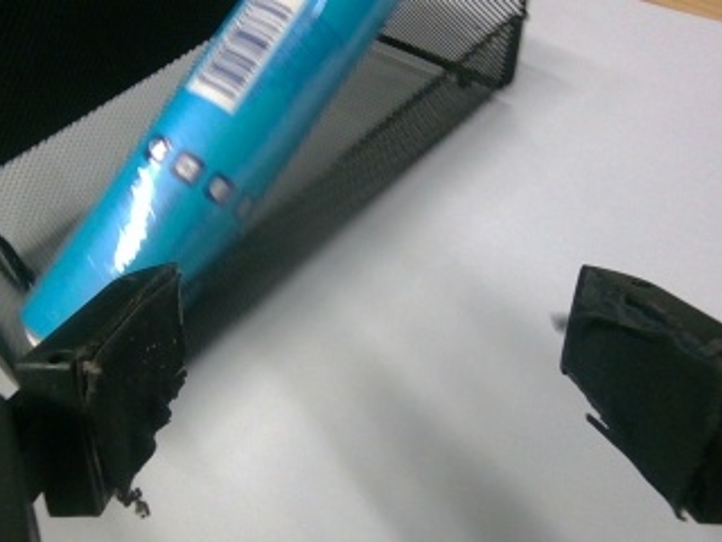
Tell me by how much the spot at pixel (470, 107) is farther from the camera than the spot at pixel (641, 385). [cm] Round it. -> 24
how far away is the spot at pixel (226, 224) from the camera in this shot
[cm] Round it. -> 21
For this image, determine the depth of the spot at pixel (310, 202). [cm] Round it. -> 24
